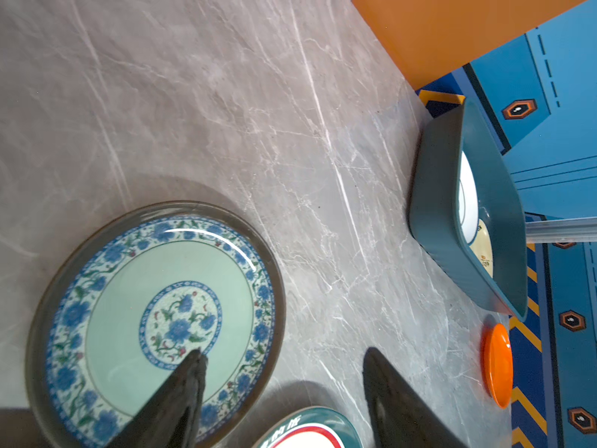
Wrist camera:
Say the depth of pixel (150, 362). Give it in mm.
Roughly 155 millimeters from the viewpoint.
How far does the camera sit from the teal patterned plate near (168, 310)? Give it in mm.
I'd estimate 165 millimeters.
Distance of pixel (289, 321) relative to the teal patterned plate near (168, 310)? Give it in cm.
The distance is about 10.8 centimeters.
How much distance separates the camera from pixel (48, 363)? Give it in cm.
Pixel (48, 363) sits about 11.9 centimeters away.
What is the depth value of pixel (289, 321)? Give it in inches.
That's 9.1 inches.
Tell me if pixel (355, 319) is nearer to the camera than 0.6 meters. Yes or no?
yes
